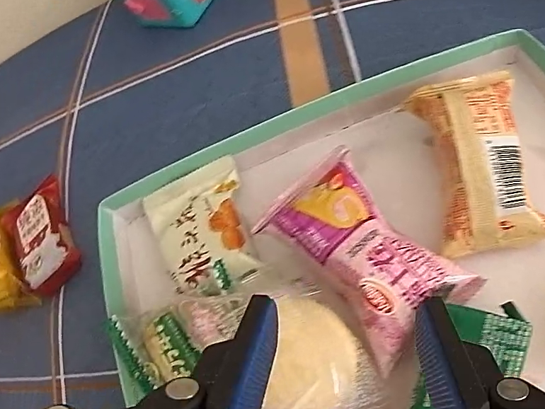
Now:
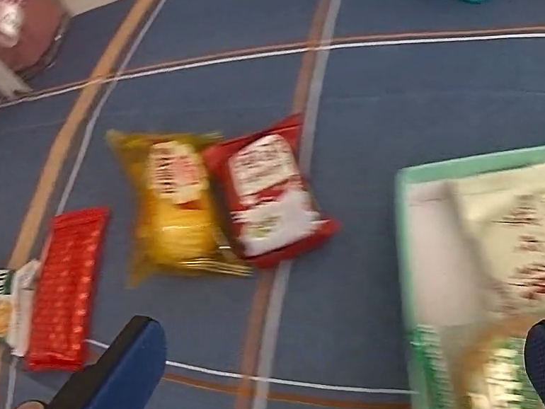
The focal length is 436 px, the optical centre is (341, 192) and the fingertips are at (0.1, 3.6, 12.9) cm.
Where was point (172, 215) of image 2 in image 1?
out of view
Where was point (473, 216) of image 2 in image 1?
[156, 224]
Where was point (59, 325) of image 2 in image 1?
out of view
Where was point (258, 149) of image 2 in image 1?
[29, 209]
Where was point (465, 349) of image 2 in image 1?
[143, 330]
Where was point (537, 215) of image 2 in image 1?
[195, 212]
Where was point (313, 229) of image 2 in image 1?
[62, 260]
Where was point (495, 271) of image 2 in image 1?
[170, 265]
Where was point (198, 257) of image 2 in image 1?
[6, 297]
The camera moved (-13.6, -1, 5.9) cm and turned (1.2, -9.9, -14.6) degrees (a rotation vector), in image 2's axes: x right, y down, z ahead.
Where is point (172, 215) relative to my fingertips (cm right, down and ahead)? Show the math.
In image 1: out of view, so can't triangulate
Estimated depth ≈ 21.5 cm
Right of the camera ≈ -8.8 cm
Down from the camera ≈ 1.2 cm
From the fingertips = (right, down, depth) − fingertips = (-8.8, 1.2, 21.5) − (0.1, 3.6, 12.9) = (-8.9, -2.4, 8.6) cm
If I closed now, would that point be between the fingertips? no
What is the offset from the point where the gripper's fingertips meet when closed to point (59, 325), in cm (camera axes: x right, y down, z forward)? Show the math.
In image 1: out of view, so can't triangulate
Estimated depth ≈ 23.2 cm
Right of the camera ≈ -18.5 cm
Down from the camera ≈ 8.8 cm
From the fingertips = (right, down, depth) − fingertips = (-18.5, 8.8, 23.2) − (0.1, 3.6, 12.9) = (-18.6, 5.2, 10.3) cm
If I closed now, would that point be between the fingertips? no
